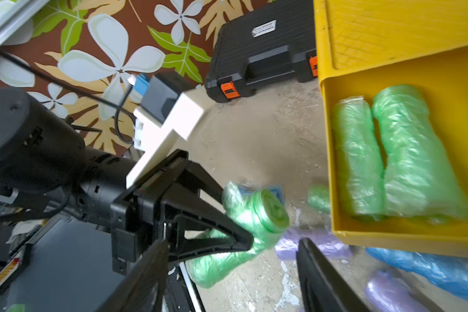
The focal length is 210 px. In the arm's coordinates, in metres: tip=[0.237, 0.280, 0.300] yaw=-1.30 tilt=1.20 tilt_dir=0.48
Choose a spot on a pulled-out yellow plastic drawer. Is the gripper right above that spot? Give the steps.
Pulled-out yellow plastic drawer: at (410, 0)
Where the gripper would land: (280, 273)
Error right in the picture: about 0.161 m
Error up in the picture: about 0.199 m
Picture right, in the arm's axes = (cos(yaw), sin(yaw)) = (cos(-1.30), sin(-1.30)) = (0.267, -0.964)
Picture up, in the arm's axes = (-sin(yaw), cos(yaw)) = (0.964, 0.267)
Move = error right * picture right + error up * picture up = 0.161 * (0.267, -0.964) + 0.199 * (0.964, 0.267) = (0.235, -0.102) m
Target = tip + move = (0.237, 0.280) + (0.235, -0.102) = (0.472, 0.178) m
Distance to move = sqrt(0.235^2 + (-0.102)^2) = 0.256 m
Lined up (within 0.02 m)? 0.256 >= 0.02, so no
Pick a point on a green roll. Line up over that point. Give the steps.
Green roll: at (423, 192)
Where the gripper would land: (280, 273)
Error right in the picture: about 0.104 m
Error up in the picture: about 0.045 m
Picture right, in the arm's axes = (cos(yaw), sin(yaw)) = (cos(-1.30), sin(-1.30)) = (0.267, -0.964)
Picture up, in the arm's axes = (-sin(yaw), cos(yaw)) = (0.964, 0.267)
Move = error right * picture right + error up * picture up = 0.104 * (0.267, -0.964) + 0.045 * (0.964, 0.267) = (0.071, -0.088) m
Target = tip + move = (0.237, 0.280) + (0.071, -0.088) = (0.308, 0.192) m
Distance to move = sqrt(0.071^2 + (-0.088)^2) = 0.113 m
Lined up before moving (within 0.02 m)? 0.113 >= 0.02, so no
